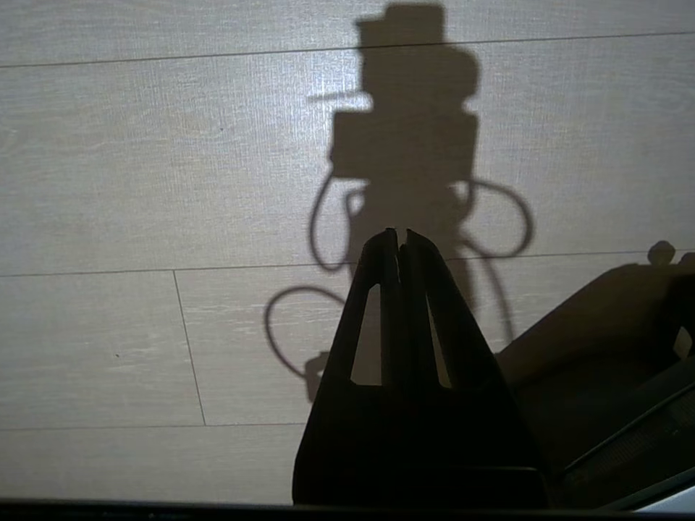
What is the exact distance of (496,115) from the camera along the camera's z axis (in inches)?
16.54

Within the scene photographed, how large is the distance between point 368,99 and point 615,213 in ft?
0.856

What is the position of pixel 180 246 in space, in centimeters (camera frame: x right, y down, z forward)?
(-16.7, -1.4, 47.5)

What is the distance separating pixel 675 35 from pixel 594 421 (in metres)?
0.327

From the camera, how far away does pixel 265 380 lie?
0.529m

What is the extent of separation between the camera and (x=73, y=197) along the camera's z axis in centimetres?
46.2

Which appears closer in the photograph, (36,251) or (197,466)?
(36,251)

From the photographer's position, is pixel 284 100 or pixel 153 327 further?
pixel 153 327

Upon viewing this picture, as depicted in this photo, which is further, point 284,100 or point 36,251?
point 36,251

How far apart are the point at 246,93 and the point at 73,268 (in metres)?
0.258

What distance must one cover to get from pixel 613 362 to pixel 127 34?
1.854 feet

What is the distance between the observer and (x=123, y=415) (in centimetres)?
55.5

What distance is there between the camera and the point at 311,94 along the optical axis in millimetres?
419

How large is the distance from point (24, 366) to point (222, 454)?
0.247 meters

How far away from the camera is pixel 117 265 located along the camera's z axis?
1.594ft

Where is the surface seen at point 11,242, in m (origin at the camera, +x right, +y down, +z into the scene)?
(-0.342, -0.018, 0.482)

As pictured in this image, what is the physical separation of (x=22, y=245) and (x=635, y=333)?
2.120 feet

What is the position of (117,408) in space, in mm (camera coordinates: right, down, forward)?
(-269, 174, 552)

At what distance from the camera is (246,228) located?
46.5 centimetres

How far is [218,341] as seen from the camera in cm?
51.3

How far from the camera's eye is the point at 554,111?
0.417 meters

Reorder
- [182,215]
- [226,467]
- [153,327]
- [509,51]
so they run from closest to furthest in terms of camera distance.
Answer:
[509,51] → [182,215] → [153,327] → [226,467]

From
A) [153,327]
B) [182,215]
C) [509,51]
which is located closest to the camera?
[509,51]
